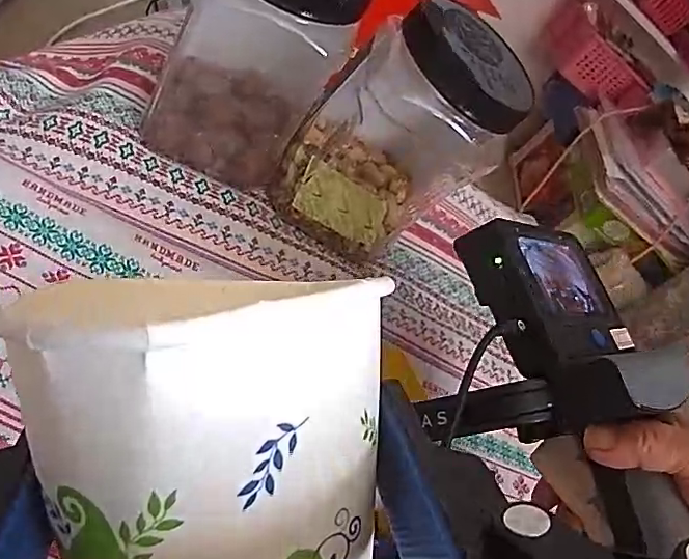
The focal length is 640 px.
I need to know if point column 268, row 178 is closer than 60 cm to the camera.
yep
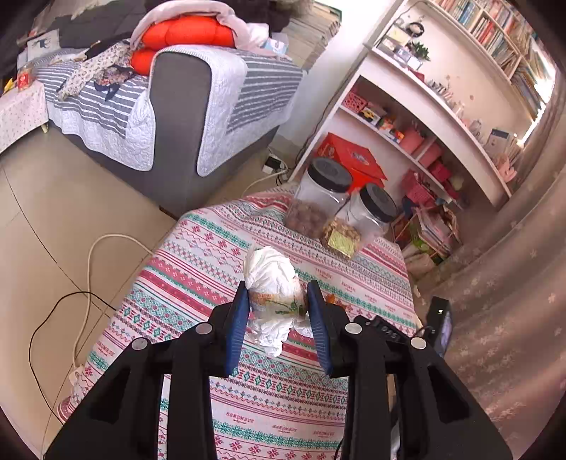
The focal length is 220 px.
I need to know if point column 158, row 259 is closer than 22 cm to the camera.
nope
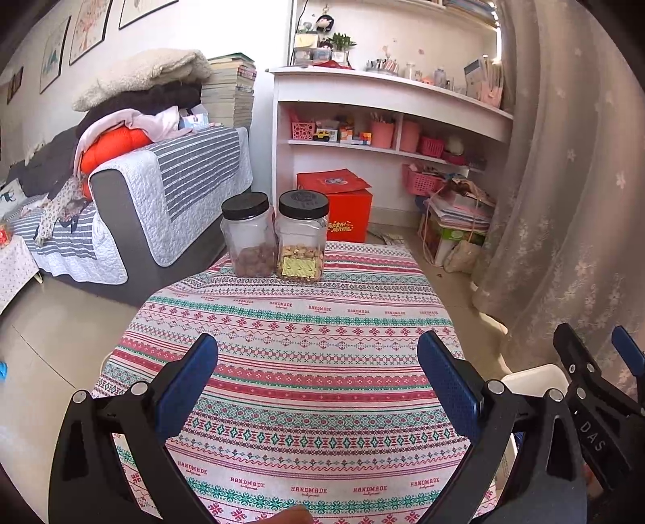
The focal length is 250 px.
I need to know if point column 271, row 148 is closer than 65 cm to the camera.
nope
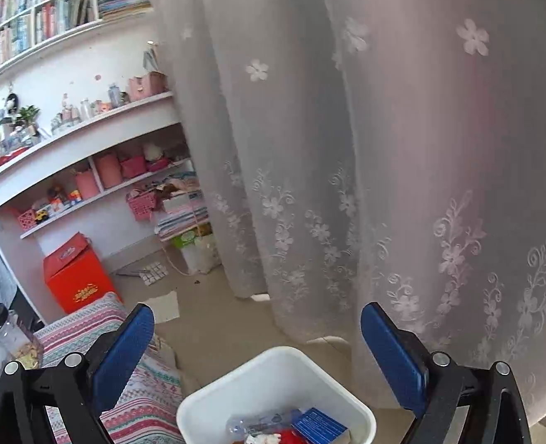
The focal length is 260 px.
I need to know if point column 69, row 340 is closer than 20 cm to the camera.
nope
